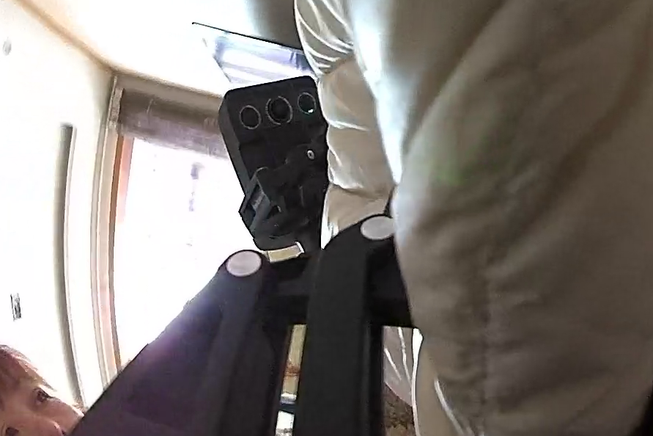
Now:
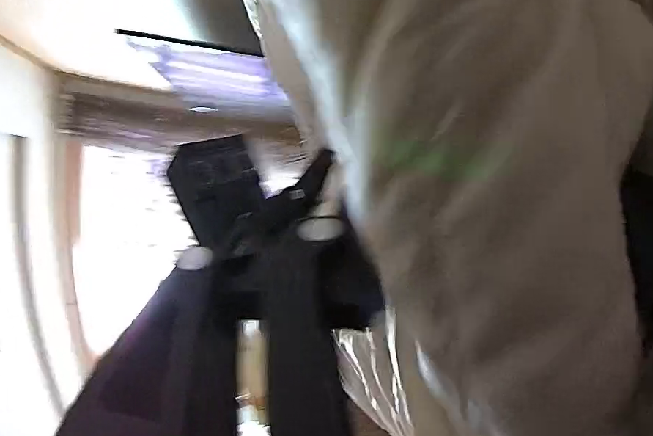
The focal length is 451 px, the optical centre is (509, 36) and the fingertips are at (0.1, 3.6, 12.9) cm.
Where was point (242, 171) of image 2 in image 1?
[301, 112]
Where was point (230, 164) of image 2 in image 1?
[286, 107]
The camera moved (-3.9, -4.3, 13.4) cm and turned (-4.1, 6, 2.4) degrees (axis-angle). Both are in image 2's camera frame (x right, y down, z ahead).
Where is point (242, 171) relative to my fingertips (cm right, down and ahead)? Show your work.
Match in image 1: (301, 112)
Lens distortion: too large to triangulate
Estimated depth ≈ 27.1 cm
Right of the camera ≈ -19.1 cm
Down from the camera ≈ 9.7 cm
Offset = (right, down, depth) - fingertips = (-19.1, 9.7, 27.1) - (0.1, 3.6, 12.9) = (-19.2, 6.1, 14.2) cm
Is that point where the fingertips would close? no
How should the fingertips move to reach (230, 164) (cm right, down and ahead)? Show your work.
Match in image 1: (286, 107)
Lens distortion: too large to triangulate
Estimated depth ≈ 26.5 cm
Right of the camera ≈ -19.7 cm
Down from the camera ≈ 9.1 cm
Offset = (right, down, depth) - fingertips = (-19.7, 9.1, 26.5) - (0.1, 3.6, 12.9) = (-19.8, 5.5, 13.6) cm
Is that point where the fingertips would close? no
